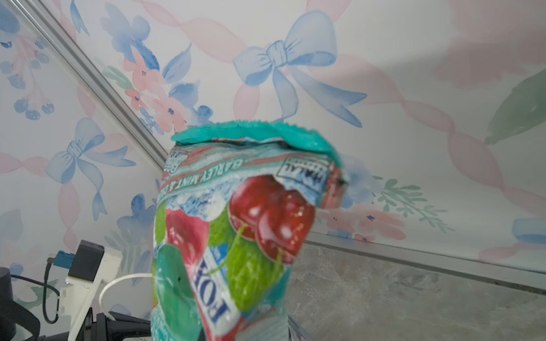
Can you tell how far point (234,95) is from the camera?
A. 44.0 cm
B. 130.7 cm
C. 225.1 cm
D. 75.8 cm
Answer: A. 44.0 cm
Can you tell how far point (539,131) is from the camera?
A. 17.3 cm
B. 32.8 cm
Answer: B. 32.8 cm
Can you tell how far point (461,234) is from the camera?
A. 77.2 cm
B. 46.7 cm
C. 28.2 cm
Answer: B. 46.7 cm
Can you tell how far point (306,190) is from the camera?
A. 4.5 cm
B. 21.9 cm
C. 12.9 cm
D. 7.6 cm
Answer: D. 7.6 cm
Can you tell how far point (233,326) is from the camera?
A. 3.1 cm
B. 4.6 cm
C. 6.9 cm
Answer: C. 6.9 cm
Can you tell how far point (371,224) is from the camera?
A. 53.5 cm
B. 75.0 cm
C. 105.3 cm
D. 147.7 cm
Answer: A. 53.5 cm
